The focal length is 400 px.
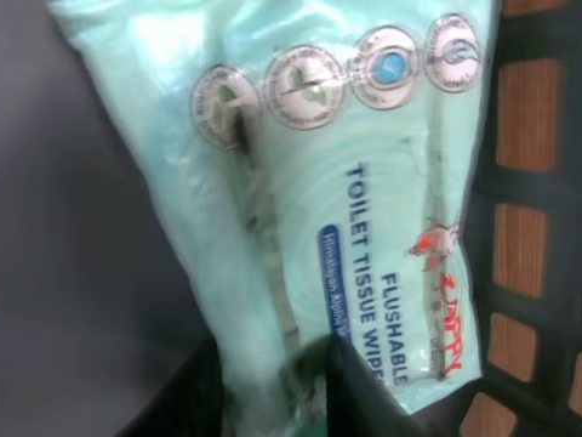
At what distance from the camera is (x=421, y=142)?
82 millimetres

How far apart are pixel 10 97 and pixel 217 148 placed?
36mm

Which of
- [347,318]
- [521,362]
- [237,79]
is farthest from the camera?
[521,362]

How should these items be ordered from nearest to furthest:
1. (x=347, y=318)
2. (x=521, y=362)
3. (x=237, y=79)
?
(x=237, y=79)
(x=347, y=318)
(x=521, y=362)

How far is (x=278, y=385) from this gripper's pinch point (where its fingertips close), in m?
0.009

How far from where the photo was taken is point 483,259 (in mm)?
112

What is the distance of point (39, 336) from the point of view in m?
0.077

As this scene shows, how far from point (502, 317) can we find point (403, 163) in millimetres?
62

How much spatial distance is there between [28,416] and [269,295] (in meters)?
0.057

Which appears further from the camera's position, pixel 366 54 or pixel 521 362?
pixel 521 362

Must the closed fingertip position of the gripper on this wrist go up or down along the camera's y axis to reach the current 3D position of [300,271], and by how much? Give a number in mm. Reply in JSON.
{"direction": "up", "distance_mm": 23}

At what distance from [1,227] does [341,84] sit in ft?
0.221

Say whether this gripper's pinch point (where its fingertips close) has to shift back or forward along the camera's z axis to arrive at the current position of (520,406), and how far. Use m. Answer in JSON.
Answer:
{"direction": "forward", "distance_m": 0.020}

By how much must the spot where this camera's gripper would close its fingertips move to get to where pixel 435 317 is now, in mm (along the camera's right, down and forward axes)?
(40, -10, 2)

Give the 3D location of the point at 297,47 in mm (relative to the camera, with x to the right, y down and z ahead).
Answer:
(1, -29, 68)

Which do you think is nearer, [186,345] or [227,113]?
[227,113]

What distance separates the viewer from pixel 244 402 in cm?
8.7

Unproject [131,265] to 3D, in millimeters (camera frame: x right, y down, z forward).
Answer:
(-34, 10, 82)

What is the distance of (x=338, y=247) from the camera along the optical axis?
0.082 meters

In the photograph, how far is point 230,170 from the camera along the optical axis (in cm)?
7.3

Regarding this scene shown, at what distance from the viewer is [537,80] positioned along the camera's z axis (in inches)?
3.41

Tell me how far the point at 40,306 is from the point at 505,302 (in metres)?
0.114

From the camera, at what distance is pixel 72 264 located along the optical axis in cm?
7.6

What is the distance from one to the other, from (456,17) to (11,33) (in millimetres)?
81

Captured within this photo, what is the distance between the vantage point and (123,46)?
2.54 inches

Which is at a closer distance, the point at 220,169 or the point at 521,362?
the point at 220,169

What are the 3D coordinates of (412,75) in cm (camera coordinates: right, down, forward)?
(2.3, -2.7, 7.6)
